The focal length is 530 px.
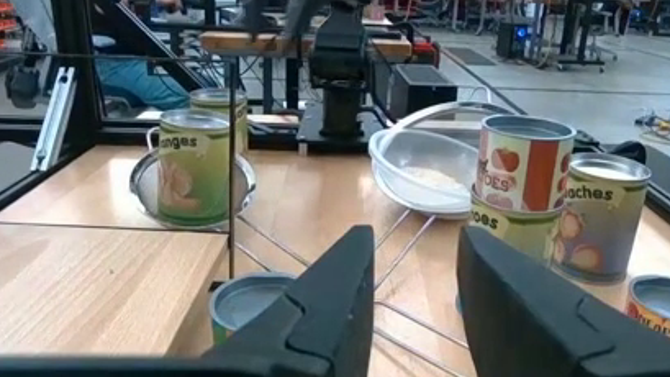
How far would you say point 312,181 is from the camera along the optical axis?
2.175 ft

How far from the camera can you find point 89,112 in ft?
2.53

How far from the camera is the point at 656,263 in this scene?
1.605ft

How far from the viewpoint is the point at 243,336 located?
6.5cm

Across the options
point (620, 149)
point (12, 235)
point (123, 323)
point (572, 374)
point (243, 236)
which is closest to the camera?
point (572, 374)

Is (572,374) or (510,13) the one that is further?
(510,13)

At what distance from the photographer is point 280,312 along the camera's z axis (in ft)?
0.23

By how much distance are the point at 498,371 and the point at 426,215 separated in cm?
49.4

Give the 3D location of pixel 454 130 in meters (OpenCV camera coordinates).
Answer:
(0.150, -0.073, 0.652)

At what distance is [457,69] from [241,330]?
484.8cm

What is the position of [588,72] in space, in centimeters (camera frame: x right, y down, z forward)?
(254.4, -115.6, 509.9)

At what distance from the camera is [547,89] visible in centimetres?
468.9

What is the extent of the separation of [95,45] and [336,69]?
37.8 centimetres

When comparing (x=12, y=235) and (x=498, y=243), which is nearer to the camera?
(x=498, y=243)

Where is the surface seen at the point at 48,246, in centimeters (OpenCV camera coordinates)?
(-21.1, 4.2, 40.7)

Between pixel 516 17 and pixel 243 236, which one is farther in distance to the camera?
pixel 516 17

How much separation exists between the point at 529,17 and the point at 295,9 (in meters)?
5.22

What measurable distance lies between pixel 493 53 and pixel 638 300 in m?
5.20

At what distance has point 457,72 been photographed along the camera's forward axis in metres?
4.63

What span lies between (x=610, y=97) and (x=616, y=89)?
0.29 metres

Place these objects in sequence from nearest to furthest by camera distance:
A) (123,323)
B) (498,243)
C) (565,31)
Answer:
(498,243) → (123,323) → (565,31)

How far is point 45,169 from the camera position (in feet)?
2.24

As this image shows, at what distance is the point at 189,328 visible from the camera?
34.5cm
